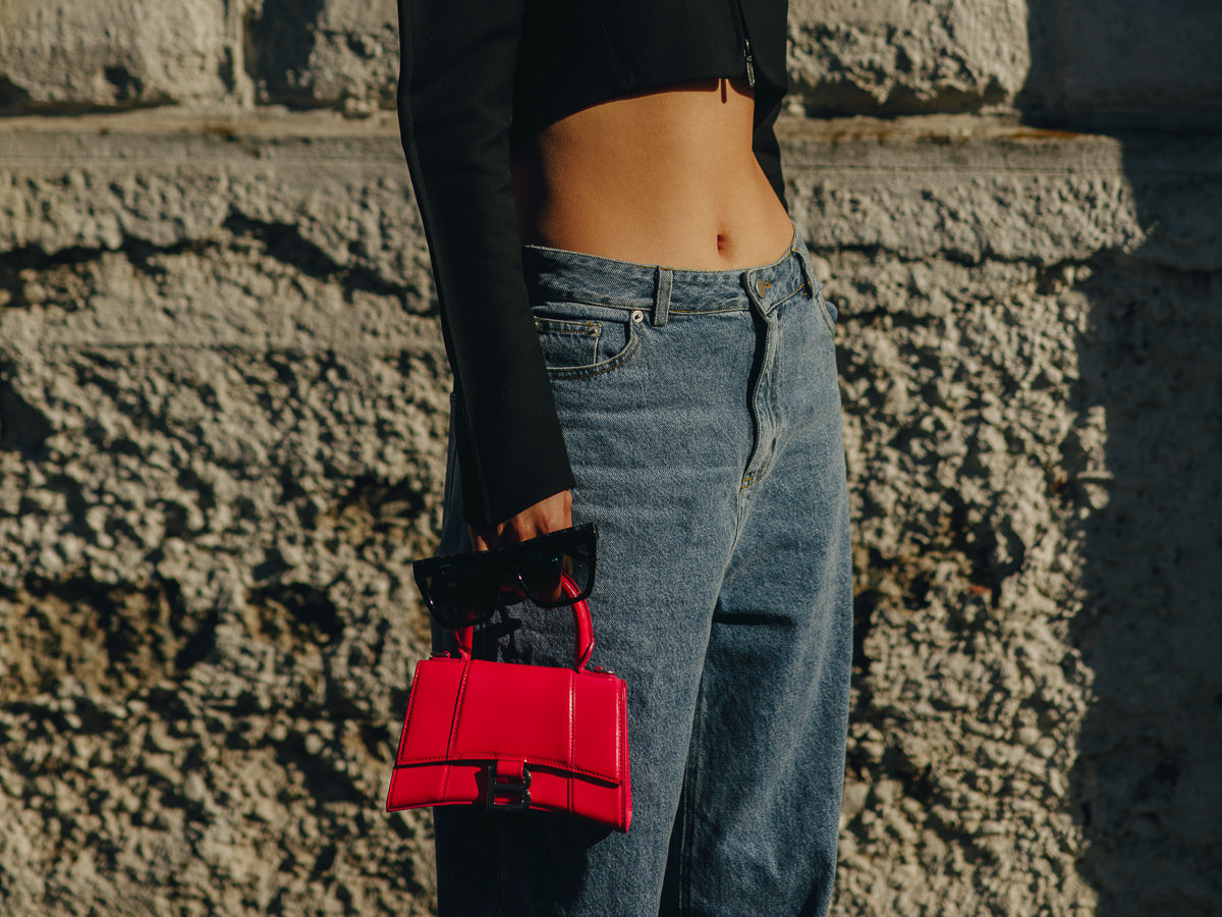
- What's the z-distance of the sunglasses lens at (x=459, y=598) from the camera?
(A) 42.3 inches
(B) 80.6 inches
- A
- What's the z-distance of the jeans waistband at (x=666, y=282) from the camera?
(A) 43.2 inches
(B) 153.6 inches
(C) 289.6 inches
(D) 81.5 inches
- A
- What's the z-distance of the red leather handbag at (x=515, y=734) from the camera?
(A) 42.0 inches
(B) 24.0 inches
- A
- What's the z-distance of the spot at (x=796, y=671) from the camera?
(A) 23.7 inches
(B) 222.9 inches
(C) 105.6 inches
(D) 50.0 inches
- D
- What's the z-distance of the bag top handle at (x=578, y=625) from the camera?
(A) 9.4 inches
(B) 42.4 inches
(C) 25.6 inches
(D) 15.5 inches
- B
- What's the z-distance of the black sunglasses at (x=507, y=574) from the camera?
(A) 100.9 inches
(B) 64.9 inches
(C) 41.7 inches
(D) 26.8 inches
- C
